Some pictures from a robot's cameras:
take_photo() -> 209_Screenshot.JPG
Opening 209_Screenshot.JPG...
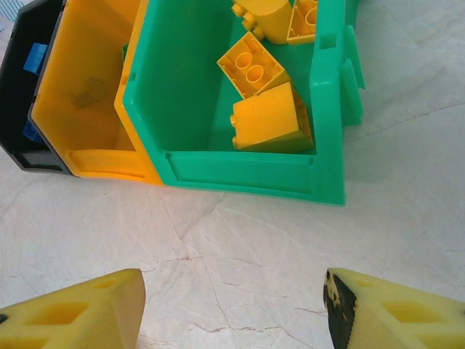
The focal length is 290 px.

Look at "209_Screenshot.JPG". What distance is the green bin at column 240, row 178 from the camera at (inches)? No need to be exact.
approx. 6 inches
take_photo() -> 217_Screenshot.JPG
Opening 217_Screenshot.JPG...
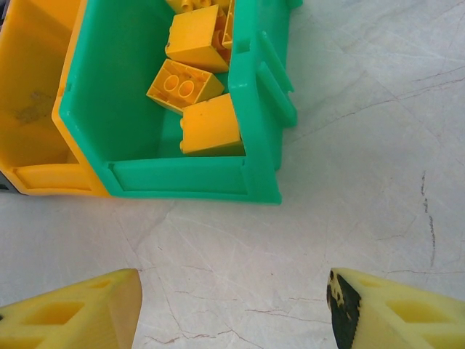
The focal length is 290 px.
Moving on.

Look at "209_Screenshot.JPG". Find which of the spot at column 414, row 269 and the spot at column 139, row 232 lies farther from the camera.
the spot at column 139, row 232
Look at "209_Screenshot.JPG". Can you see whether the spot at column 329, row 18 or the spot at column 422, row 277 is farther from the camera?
the spot at column 422, row 277
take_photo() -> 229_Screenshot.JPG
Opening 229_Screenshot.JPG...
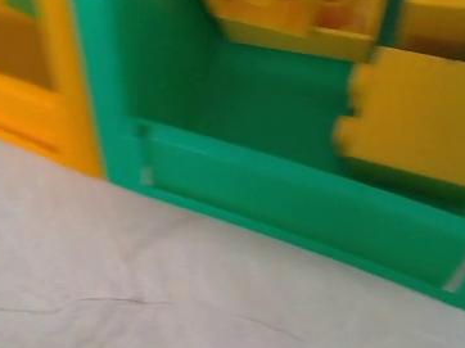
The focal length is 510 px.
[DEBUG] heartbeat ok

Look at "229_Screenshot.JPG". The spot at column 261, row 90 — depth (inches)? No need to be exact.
approx. 7 inches
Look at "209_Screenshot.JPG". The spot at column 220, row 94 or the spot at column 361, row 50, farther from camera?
the spot at column 220, row 94
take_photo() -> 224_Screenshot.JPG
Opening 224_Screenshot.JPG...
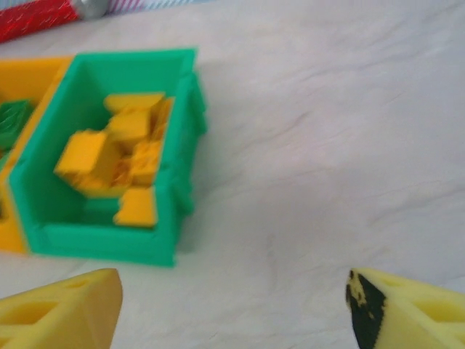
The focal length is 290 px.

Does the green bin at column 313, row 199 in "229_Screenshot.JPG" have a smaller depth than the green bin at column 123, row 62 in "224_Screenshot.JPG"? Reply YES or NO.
YES
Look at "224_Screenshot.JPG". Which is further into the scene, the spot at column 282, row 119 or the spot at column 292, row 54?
the spot at column 292, row 54
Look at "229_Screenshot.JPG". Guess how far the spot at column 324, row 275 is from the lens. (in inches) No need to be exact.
approx. 7 inches
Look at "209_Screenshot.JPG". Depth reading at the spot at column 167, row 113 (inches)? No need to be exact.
approx. 7 inches
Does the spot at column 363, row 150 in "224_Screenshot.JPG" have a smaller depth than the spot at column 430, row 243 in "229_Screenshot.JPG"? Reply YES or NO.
NO
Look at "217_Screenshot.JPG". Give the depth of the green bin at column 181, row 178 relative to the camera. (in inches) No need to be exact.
approx. 6 inches
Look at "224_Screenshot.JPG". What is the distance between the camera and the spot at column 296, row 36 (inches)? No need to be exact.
approx. 14 inches
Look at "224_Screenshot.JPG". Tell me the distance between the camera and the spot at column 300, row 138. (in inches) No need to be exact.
approx. 11 inches
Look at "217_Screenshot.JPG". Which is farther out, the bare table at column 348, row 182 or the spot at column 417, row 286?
the bare table at column 348, row 182
